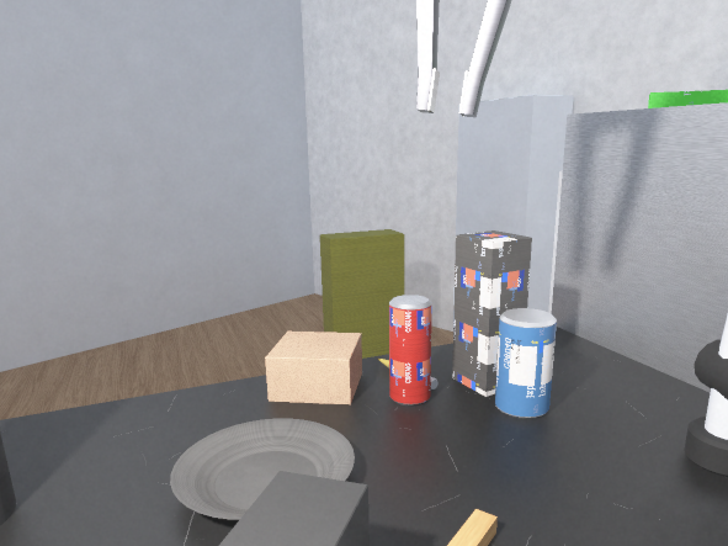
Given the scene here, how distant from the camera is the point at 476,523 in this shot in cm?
44.2

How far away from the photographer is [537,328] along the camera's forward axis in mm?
615

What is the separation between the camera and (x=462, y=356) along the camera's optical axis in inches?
29.05

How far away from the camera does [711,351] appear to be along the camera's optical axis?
1.758ft

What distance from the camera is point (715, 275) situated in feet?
2.240

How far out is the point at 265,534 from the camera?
324mm

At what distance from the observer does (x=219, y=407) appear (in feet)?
2.288

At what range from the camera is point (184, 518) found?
48.6cm

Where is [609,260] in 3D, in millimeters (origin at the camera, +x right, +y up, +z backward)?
(384, 18, -846)
